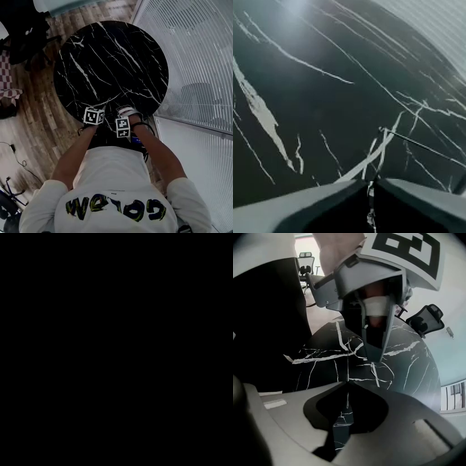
Operator: please estimate depth for pixel (284,106)
Robot: 161mm
Operator: Pixel (331,162) or pixel (432,91): which one is farther away from the camera?
Robot: Pixel (432,91)
Operator: Which one is less deep in the scene, pixel (455,106) or pixel (281,9)?
Robot: Pixel (281,9)
